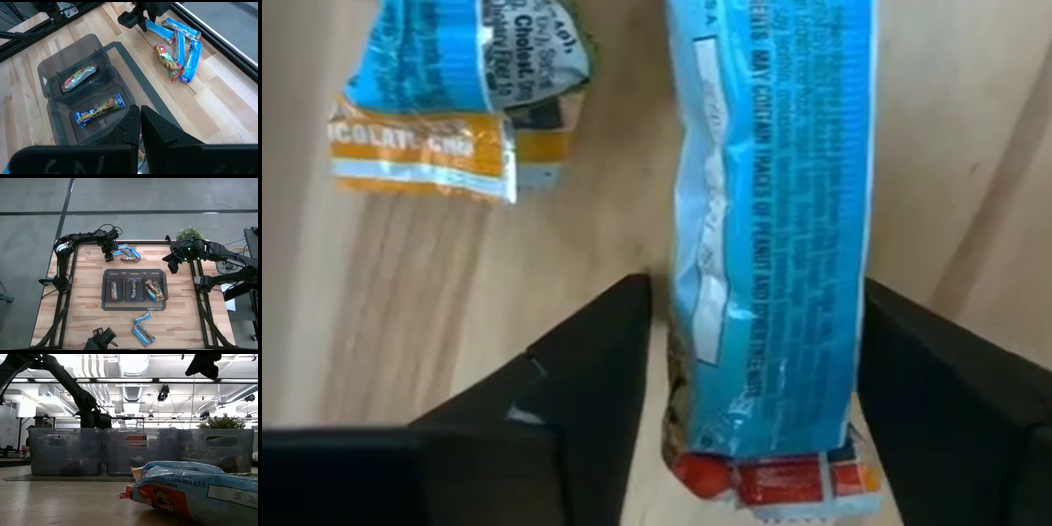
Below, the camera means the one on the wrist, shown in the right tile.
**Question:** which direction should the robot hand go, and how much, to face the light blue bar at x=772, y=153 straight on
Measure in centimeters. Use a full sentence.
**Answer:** To line the gripper up with the light blue bar at x=772, y=153, it should move 0.0 cm to the right and 3.4 cm up.

